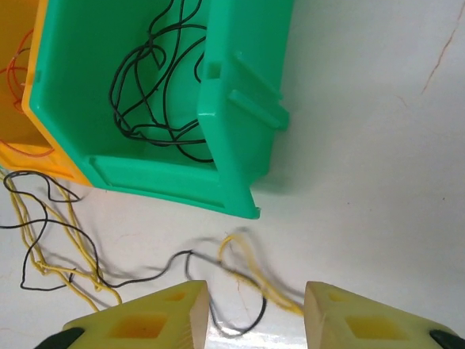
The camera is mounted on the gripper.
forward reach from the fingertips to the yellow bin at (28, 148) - 14 cm.
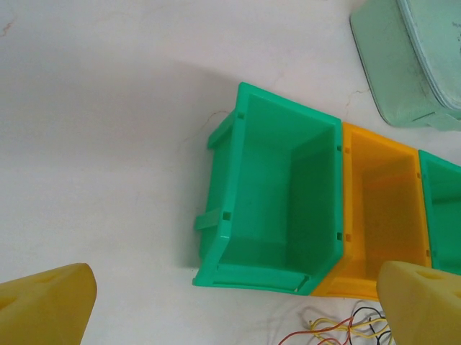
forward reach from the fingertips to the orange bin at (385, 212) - 22 cm.
